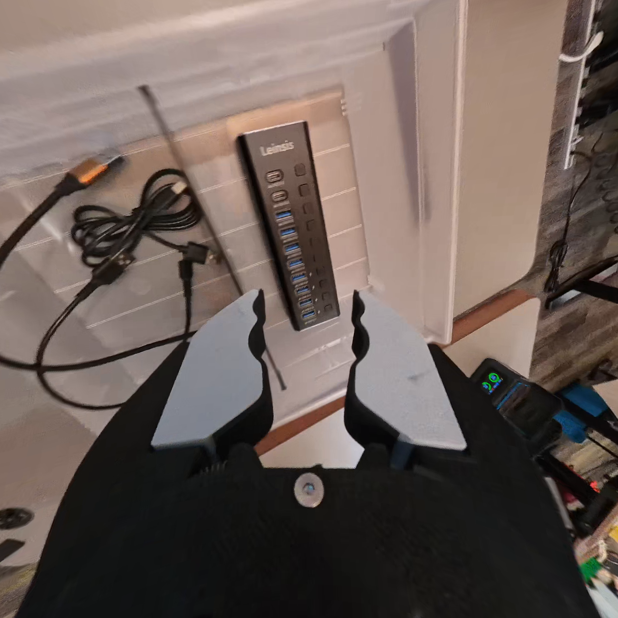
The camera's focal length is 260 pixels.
So how far is pixel (168,408) from the black hub at (290,224)?
A) 45 cm
B) 27 cm
C) 17 cm
D) 73 cm
-> C
Estimate how far from the lens pixel (495,535) is.
A) 4 cm
B) 8 cm
-> A
distance pixel (495,314) and the thin divider at (216,237)
A) 18 cm
B) 39 cm
-> B
depth check: the black hub at (290,224) vs pixel (138,363), which is farther
A) pixel (138,363)
B) the black hub at (290,224)
-> A
What's the range from the camera to the thin divider at (216,237)?
A) 12 cm
B) 7 cm
C) 38 cm
D) 22 cm
-> D
Is pixel (10,87) or pixel (495,314) the nearer one?
A) pixel (495,314)
B) pixel (10,87)
-> B
Quick one: pixel (4,329) or pixel (168,408), which is farther out from the camera?
A) pixel (4,329)
B) pixel (168,408)
-> A
Give the 3D distance separating pixel (10,87) and pixel (495,535).
A) 25 cm
B) 36 cm
C) 18 cm
D) 50 cm
-> C
